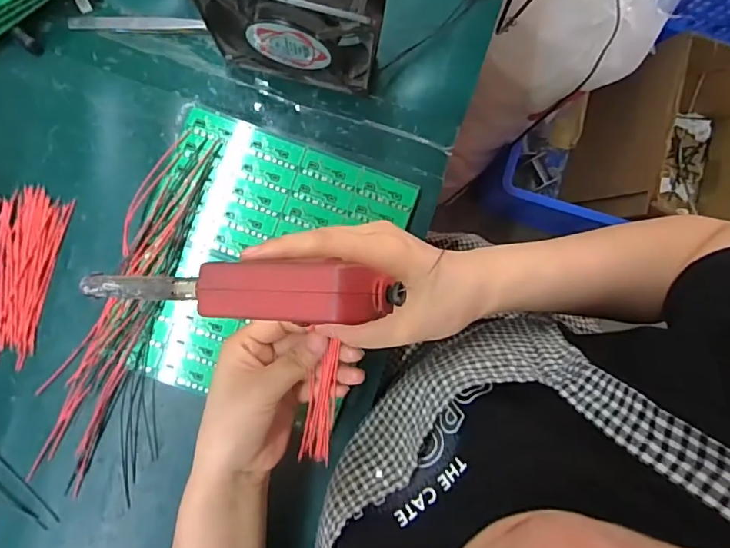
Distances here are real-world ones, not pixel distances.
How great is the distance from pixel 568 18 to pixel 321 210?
0.475 meters

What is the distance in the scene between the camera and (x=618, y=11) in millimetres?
635

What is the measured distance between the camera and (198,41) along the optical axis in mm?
408

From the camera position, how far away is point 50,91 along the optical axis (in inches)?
15.63

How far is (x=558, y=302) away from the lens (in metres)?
0.331

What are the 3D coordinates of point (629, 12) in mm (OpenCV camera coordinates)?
(340, -337, 638)

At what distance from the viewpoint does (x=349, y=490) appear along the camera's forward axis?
0.316m

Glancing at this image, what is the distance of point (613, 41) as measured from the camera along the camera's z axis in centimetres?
66.4

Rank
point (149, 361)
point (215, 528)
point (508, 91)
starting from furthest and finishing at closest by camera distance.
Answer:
1. point (508, 91)
2. point (149, 361)
3. point (215, 528)

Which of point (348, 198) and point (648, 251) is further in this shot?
point (348, 198)

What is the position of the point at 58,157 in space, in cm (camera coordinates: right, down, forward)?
(-24.8, -9.5, 40.0)

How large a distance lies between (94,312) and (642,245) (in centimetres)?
40.1

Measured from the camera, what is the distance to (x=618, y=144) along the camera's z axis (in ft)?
3.268

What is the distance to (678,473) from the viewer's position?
20.8 centimetres

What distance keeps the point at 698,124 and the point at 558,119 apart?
1.009ft

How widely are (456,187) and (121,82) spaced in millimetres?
663

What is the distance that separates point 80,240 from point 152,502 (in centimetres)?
21.5

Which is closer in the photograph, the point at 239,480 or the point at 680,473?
the point at 680,473

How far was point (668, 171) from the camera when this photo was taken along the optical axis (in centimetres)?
113.5

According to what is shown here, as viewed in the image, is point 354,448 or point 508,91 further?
point 508,91

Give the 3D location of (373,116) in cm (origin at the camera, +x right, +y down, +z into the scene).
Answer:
(0.7, -13.2, 41.4)

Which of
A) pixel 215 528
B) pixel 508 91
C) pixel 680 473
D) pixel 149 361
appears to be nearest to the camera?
pixel 680 473

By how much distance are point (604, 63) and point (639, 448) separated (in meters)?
0.638
